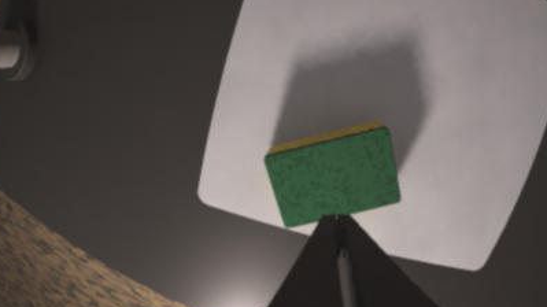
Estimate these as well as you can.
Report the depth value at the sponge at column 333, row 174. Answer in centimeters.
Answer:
26.8 centimetres
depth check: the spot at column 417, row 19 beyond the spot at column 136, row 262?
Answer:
No
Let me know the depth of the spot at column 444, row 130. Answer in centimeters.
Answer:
28.0 centimetres
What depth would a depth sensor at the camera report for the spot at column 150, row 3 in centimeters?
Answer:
28.9 centimetres
